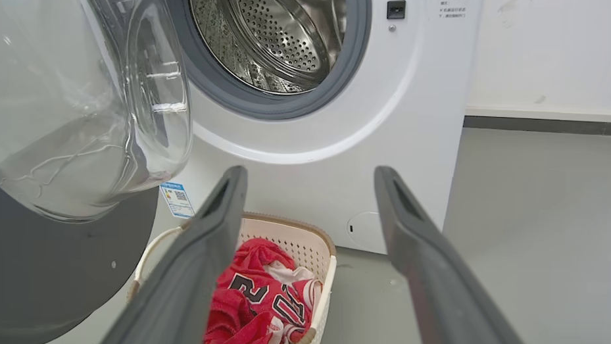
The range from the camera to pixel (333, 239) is 670 millimeters.
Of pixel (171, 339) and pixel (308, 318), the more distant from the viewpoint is pixel (308, 318).
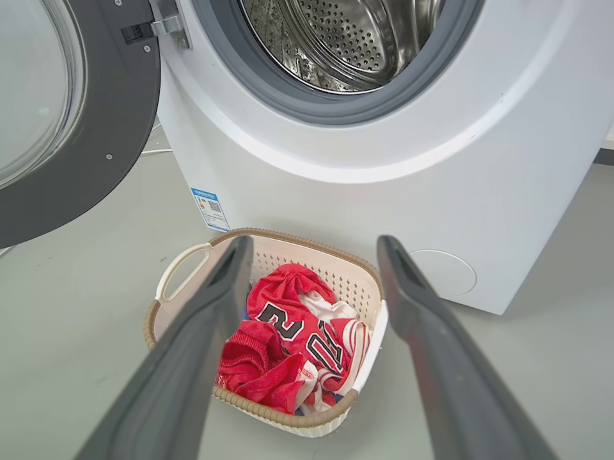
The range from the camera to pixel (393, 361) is 496 millimeters.
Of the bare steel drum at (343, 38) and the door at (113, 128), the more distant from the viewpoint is the bare steel drum.
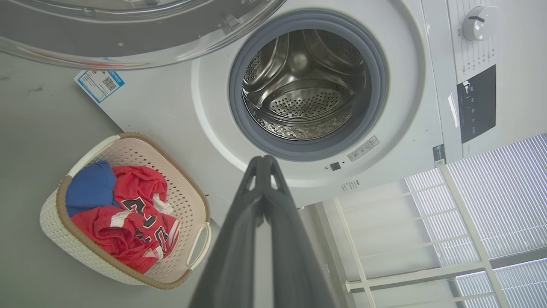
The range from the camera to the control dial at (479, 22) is 338 millimeters.
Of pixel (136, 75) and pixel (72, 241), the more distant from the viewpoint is pixel (136, 75).
